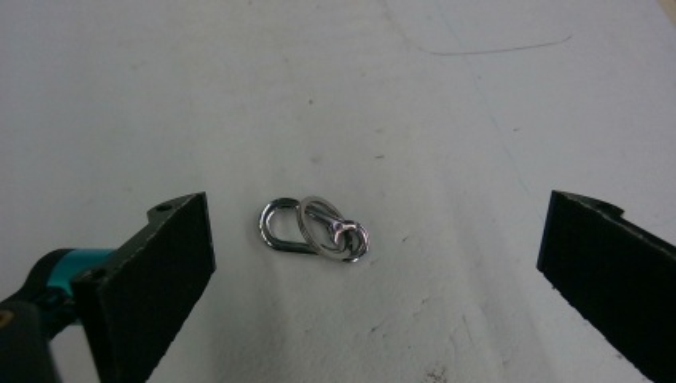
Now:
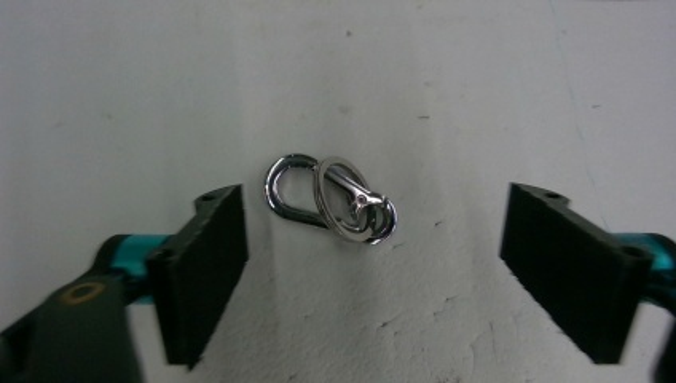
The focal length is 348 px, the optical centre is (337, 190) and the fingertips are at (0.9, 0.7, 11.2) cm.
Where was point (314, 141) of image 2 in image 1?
[294, 186]
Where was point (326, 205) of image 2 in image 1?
[310, 234]
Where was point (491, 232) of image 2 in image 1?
[450, 240]
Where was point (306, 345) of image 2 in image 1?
[310, 356]
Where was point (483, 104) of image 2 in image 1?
[425, 140]
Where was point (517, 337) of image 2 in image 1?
[488, 326]
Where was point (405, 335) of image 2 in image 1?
[392, 336]
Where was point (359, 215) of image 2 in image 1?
[338, 240]
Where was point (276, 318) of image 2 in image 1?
[282, 335]
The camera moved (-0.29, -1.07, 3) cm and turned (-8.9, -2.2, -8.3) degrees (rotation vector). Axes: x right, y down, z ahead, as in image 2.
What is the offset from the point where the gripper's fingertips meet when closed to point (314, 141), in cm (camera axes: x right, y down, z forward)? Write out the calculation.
Same point in image 1: (294, 186)
Lens distortion: small
With the camera's turn undone = (294, 186) rotated by (8.9, 2.2, 8.3) degrees = (312, 126)
Disparity in y = 126 − 141 = -15 px
Pixels from centre = 126 − 190 = -64 px
Depth = (focal length × move down − pixels from centre × move ahead) / disparity = (348 × (-1.07) − (-64) × 3) / (-15) = (-372.36 − (-192)) / (-15) = -180.36 / (-15) = 12.0 cm
Right of the camera = (x − centre x) × depth / focal length = (314 − 337) × 12.0 / 348 = -0.8 cm
Down from the camera = (y − centre y) × depth / focal length = (141 − 190) × 12.0 / 348 = -1.7 cm
From the fingertips = (right, down, depth) − fingertips = (-0.8, -1.7, 12.0) − (0.9, 0.7, 11.2) = (-1.7, -2.4, 0.8) cm
Would closing now pinch that exact spot? no
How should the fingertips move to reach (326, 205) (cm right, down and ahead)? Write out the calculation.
Same point in image 1: (310, 234)
Lens distortion: small
With the camera's turn undone = (310, 234) rotated by (8.9, 2.2, 8.3) degrees = (321, 177)
Disparity in y = 177 − 205 = -28 px
Pixels from centre = 177 − 190 = -13 px
Depth = (focal length × move down − pixels from centre × move ahead) / disparity = (348 × (-1.07) − (-13) × 3) / (-28) = (-372.36 − (-39)) / (-28) = -333.36 / (-28) = 11.9 cm
Right of the camera = (x − centre x) × depth / focal length = (326 − 337) × 11.9 / 348 = -0.4 cm
Down from the camera = (y − centre y) × depth / focal length = (205 − 190) × 11.9 / 348 = 0.5 cm
From the fingertips = (right, down, depth) − fingertips = (-0.4, 0.5, 11.9) − (0.9, 0.7, 11.2) = (-1.3, -0.2, 0.7) cm
Would closing now pinch that exact spot? maybe
